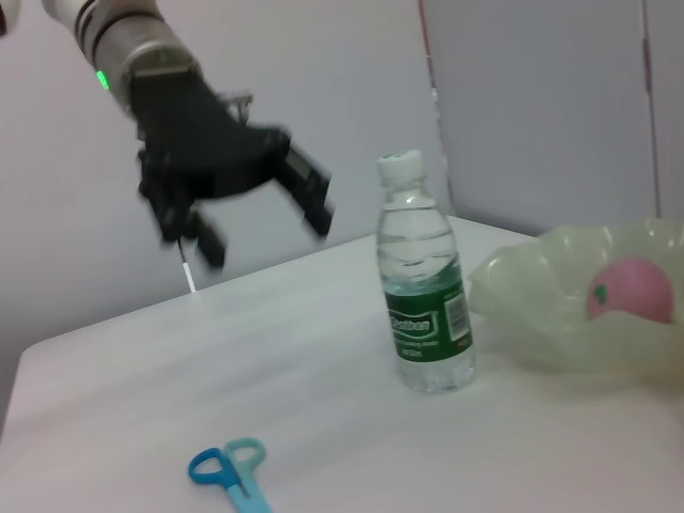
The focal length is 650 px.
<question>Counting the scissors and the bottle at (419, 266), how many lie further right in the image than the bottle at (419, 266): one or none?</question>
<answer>none</answer>
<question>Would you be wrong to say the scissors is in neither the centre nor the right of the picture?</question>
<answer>no</answer>
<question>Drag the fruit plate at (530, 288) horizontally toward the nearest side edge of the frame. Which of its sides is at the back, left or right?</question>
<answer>left</answer>
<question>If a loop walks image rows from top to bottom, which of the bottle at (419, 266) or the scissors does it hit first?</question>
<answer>the bottle</answer>
